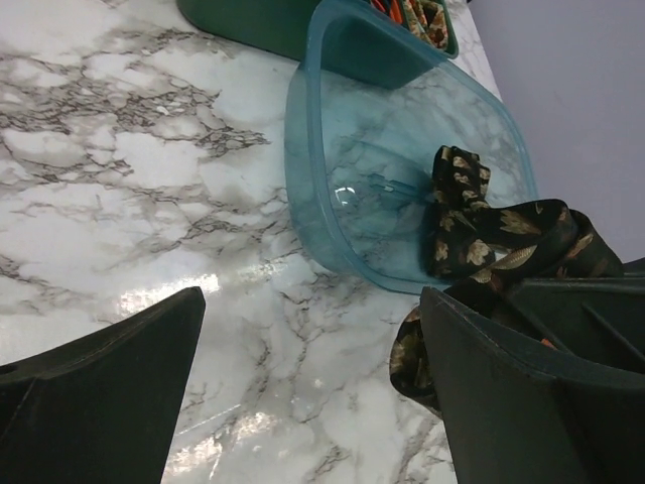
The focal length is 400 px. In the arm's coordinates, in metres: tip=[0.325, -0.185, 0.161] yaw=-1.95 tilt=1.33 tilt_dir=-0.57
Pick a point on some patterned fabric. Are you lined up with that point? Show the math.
Patterned fabric: pixel (549, 239)
Where the gripper would land if lowered vertically: (176, 341)
Error right in the picture ≈ 0.108 m
Error up in the picture ≈ 0.035 m
Picture right, in the arm's axes = (cos(yaw), sin(yaw)) = (cos(-1.95), sin(-1.95)) = (-0.370, -0.929)
Picture up, in the arm's axes = (-sin(yaw), cos(yaw)) = (0.929, -0.370)
Move = error right * picture right + error up * picture up = 0.108 * (-0.370, -0.929) + 0.035 * (0.929, -0.370) = (-0.007, -0.113) m
Goal = tip + move = (0.325, -0.185) + (-0.007, -0.113) = (0.318, -0.298) m
Distance to move = sqrt((-0.007)^2 + (-0.113)^2) = 0.113 m
Lined up (within 0.02 m)? 0.113 >= 0.02, so no
